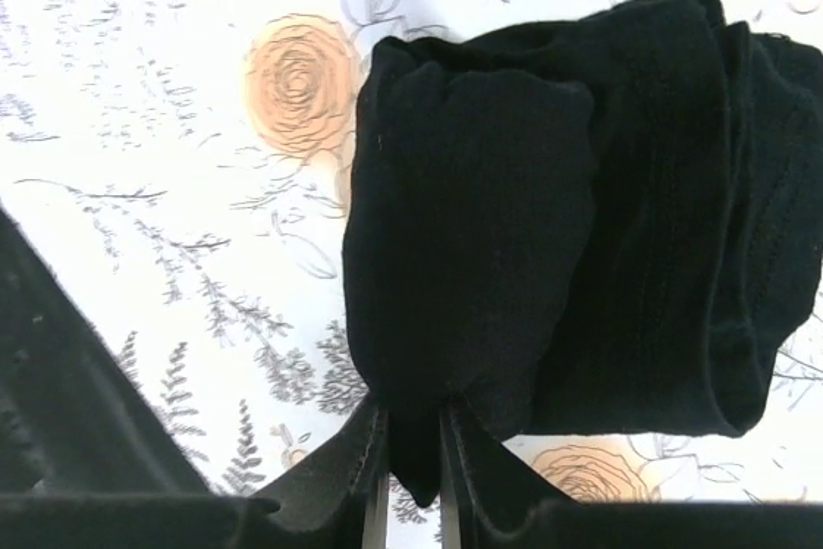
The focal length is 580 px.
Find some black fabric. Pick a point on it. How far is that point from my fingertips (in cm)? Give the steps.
Where the fingertips would meet: at (416, 399), depth ≈ 14.9 cm
Black fabric: at (594, 197), depth ≈ 11.7 cm
Ahead = object depth − fingertip depth = 11.7 − 14.9 = -3.2 cm
Right of the fingertips ≈ 3.7 cm
Down from the fingertips ≈ -4.5 cm
Distance = √(ahead² + right² + down²) = √((-3.2)² + 3.7² + (-4.5)²) = 6.6 cm
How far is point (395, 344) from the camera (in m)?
0.12
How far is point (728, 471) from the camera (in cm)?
15.5
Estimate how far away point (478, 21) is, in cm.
14.8
